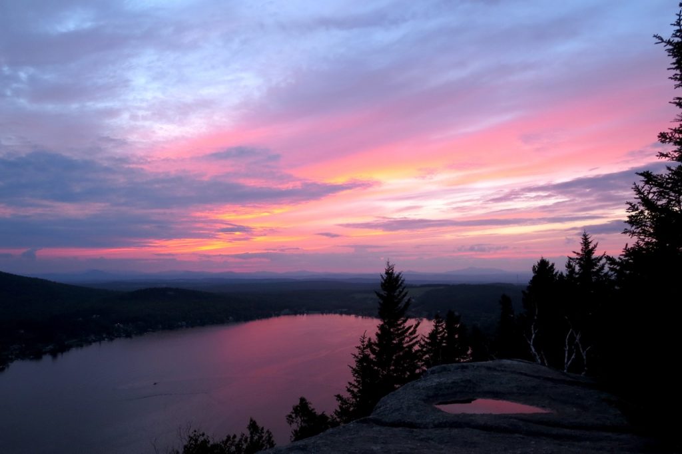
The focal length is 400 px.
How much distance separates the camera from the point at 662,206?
977cm

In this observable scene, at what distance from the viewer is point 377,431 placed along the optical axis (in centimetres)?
921

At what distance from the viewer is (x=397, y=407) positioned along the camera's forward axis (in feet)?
35.5

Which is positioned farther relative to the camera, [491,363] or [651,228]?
[491,363]

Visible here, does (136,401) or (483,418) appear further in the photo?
(136,401)

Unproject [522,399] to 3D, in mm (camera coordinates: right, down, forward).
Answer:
(4987, 4749, 11109)

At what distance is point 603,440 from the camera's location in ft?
26.9

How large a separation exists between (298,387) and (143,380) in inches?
1233

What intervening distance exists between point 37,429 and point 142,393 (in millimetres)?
16259

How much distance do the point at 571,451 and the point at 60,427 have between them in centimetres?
6926

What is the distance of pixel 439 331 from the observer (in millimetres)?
43375

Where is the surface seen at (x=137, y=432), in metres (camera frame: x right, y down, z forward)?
(-26.93, 27.19, 53.50)

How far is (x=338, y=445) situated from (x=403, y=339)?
26.7m

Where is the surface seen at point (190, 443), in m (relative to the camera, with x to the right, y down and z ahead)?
(-9.30, 13.32, 24.92)

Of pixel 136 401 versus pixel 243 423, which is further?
pixel 136 401

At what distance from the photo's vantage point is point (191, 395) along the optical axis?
68.8 m

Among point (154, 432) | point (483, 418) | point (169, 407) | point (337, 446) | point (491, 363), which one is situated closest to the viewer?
point (337, 446)

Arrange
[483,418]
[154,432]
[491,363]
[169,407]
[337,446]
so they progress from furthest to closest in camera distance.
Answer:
[169,407] → [154,432] → [491,363] → [483,418] → [337,446]

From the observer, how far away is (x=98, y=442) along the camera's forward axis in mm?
50438

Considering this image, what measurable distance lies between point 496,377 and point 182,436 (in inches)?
1862

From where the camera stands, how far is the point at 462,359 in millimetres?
46531

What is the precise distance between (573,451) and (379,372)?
26.6 meters

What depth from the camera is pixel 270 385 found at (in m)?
73.8
